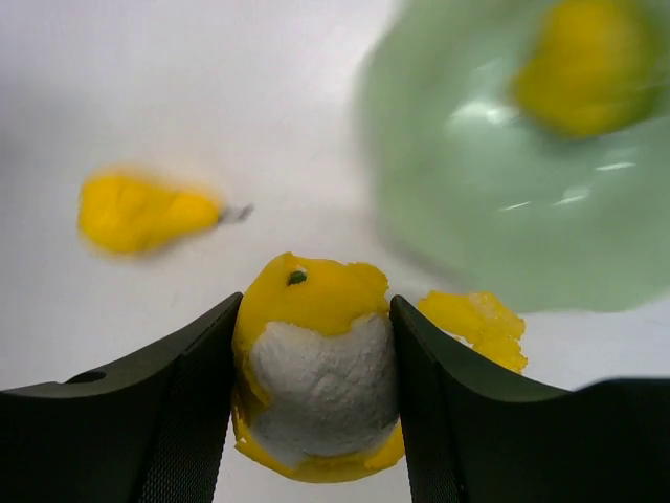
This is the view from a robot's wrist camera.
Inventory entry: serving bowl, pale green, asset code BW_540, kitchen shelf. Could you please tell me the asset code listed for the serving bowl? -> The asset code listed for the serving bowl is BW_540.
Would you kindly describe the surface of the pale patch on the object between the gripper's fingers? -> Whitish, matte and slightly rough
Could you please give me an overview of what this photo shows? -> Two black gripper fingers are holding a yellow object with a large whitish patch above a pale surface. A blurry yellow object with a narrow, dark-tipped end lies to the left, and a ragged yellow piece can be seen beside the gripper on the right. In the upper right is a pale green bowl with something yellow inside it.
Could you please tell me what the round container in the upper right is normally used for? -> A bowl like that is normally used for holding or serving food.
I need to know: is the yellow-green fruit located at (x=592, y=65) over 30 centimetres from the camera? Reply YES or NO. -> NO.
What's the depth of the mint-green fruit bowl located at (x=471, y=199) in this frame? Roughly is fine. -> About 28 centimetres.
